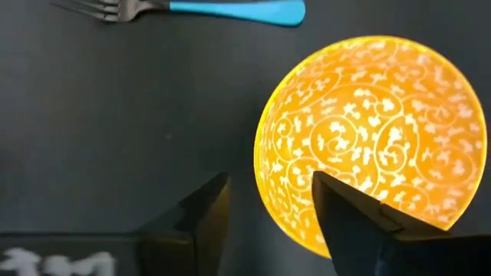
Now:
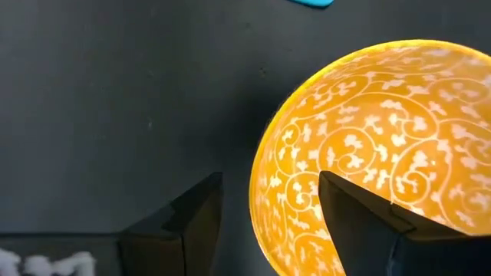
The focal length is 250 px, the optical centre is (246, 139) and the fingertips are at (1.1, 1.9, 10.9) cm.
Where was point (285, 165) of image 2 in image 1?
[284, 153]
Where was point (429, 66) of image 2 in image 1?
[377, 56]
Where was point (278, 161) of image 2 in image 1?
[277, 150]
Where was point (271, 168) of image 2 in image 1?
[272, 155]
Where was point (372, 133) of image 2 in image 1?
[351, 118]
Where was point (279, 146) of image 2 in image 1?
[276, 137]
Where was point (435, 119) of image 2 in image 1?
[398, 98]
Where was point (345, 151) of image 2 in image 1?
[332, 136]
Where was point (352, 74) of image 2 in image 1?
[323, 72]
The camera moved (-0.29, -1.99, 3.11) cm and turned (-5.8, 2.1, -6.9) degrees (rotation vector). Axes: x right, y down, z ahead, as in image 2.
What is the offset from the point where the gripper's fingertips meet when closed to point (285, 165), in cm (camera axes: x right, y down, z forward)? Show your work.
Match in image 1: (284, 153)
Lens distortion: small
With the camera's turn undone = (284, 153) rotated by (5.8, -2.1, 6.9) degrees = (274, 132)
Shift in y = 132 - 165 = -33 px
Pixels from centre = 132 - 139 = -7 px
Depth = (focal length * move down - pixels from centre * move ahead) / shift = (250 * (-1.99) - (-7) * 3.11) / (-33) = (-497.5 - (-21.77)) / (-33) = -475.73 / (-33) = 14.4 cm
Right of the camera = (x - centre x) * depth / focal length = (285 - 246) * 14.4 / 250 = 2.2 cm
Down from the camera = (y - centre y) * depth / focal length = (165 - 139) * 14.4 / 250 = 1.5 cm
Offset = (right, down, depth) - fingertips = (2.2, 1.5, 14.4) - (1.1, 1.9, 10.9) = (1.1, -0.4, 3.5) cm
Between the fingers? no
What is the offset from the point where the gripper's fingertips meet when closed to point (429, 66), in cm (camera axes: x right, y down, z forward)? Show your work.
Match in image 1: (377, 56)
Lens distortion: small
With the camera's turn undone = (377, 56) rotated by (5.8, -2.1, 6.9) degrees = (381, 45)
Shift in x = 381 - 429 = -48 px
Pixels from centre = 381 - 246 = 135 px
Depth = (focal length * move right - pixels from centre * move ahead) / shift = (250 * (-0.29) - 135 * 3.11) / (-48) = (-72.5 - 419.85) / (-48) = -492.35 / (-48) = 10.3 cm
Right of the camera = (x - centre x) * depth / focal length = (429 - 246) * 10.3 / 250 = 7.5 cm
Down from the camera = (y - centre y) * depth / focal length = (66 - 139) * 10.3 / 250 = -3.0 cm
Offset = (right, down, depth) - fingertips = (7.5, -3.0, 10.3) - (1.1, 1.9, 10.9) = (6.4, -4.9, -0.6) cm
Between the fingers? no
